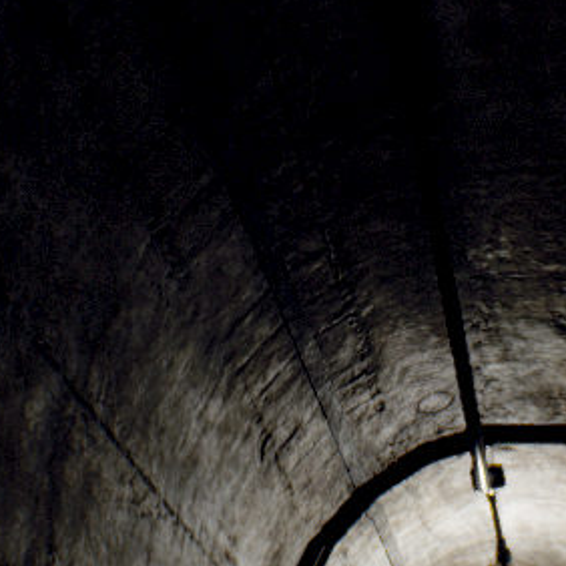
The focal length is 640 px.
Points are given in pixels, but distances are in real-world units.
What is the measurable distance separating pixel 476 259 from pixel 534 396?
0.60 metres

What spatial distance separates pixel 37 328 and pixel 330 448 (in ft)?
3.34

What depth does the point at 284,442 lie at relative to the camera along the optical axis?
175cm

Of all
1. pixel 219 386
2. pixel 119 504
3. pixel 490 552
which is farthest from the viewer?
pixel 490 552

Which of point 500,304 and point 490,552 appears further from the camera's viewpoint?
point 490,552

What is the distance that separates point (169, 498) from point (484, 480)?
79 cm

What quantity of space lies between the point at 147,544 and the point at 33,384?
527 millimetres

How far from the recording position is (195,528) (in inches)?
63.1

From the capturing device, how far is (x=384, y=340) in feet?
5.48

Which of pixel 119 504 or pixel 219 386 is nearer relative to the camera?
pixel 119 504

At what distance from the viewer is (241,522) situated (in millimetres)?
1765

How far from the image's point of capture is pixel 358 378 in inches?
68.4

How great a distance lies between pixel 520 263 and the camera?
4.88 feet

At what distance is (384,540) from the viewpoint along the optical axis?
94.1 inches

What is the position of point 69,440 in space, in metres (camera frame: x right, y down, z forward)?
(-0.37, 0.27, 1.21)

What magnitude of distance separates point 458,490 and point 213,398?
125 centimetres

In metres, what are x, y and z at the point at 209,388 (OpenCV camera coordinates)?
(-0.15, 0.23, 1.48)

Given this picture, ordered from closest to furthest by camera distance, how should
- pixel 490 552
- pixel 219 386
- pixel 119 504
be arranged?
1. pixel 119 504
2. pixel 219 386
3. pixel 490 552

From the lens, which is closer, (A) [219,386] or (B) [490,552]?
(A) [219,386]

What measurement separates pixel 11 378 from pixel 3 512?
207mm

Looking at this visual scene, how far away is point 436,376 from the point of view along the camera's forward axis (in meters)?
1.81

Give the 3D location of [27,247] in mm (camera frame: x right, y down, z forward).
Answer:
(-399, -61, 1057)

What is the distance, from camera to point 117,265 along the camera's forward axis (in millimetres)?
1187
